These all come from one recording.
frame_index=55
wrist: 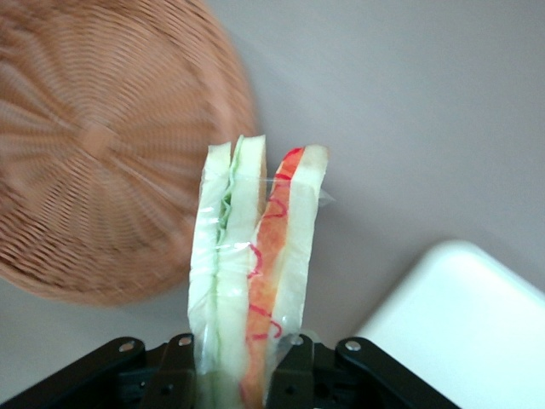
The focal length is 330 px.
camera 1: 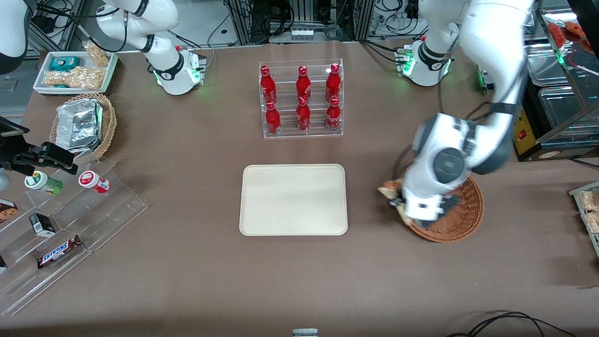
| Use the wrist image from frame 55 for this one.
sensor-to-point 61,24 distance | 28.4 cm. |
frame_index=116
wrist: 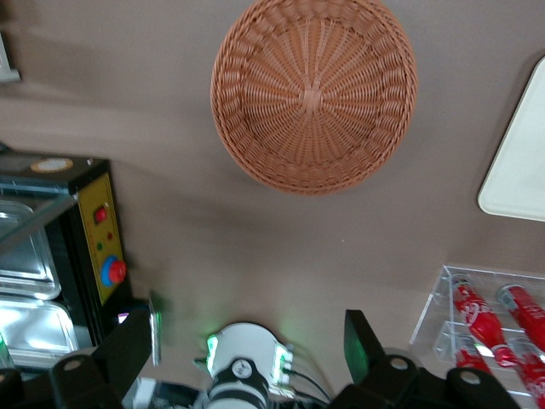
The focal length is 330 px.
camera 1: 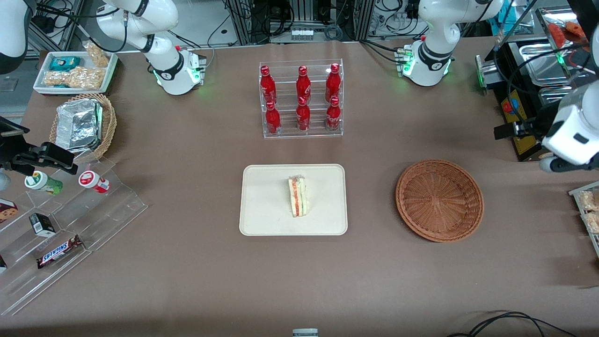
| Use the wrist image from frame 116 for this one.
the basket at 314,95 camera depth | 51.3 cm. |
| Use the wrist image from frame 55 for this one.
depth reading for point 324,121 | 29.4 cm. |
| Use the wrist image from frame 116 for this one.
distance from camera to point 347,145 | 54.3 cm. |
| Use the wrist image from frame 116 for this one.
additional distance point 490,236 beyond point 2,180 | 11.4 cm. |
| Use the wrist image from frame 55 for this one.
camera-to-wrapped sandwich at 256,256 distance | 10.7 cm. |
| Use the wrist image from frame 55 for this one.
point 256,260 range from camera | 10.7 cm. |
